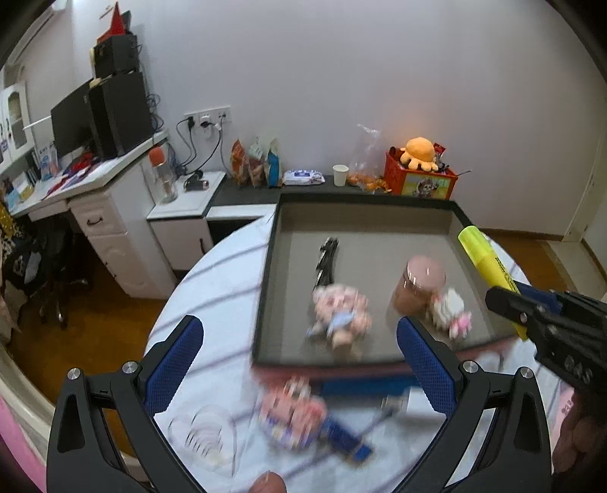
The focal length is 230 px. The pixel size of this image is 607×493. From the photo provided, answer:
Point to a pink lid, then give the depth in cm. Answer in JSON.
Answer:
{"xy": [419, 285], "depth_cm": 20.0}

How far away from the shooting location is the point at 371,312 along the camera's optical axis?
0.787 feet

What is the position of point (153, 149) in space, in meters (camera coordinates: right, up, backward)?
(-0.610, 0.420, -0.783)

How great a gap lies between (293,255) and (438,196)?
39.32 inches

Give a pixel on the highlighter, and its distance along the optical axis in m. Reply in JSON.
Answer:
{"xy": [489, 266], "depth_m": 0.127}

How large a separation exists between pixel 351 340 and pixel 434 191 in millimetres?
1055

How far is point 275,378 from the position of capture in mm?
173

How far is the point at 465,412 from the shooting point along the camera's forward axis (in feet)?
0.139

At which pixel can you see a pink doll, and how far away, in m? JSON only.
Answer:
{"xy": [342, 315], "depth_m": 0.194}

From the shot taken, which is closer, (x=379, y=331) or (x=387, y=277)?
(x=379, y=331)

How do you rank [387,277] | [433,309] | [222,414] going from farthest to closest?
[387,277] → [433,309] → [222,414]

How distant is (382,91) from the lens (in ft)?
2.818

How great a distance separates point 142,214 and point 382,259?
1002mm

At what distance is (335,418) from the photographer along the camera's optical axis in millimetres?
162

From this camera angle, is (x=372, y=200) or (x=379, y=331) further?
(x=372, y=200)

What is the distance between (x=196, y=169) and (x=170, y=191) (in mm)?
262

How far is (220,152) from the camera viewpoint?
1.091m

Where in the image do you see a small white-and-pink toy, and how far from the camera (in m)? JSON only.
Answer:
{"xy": [451, 310], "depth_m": 0.200}

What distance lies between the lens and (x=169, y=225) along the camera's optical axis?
3.053ft

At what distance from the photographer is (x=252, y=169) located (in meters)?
1.031

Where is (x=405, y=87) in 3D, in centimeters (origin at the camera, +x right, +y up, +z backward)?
(51.1, 77.0, -82.6)
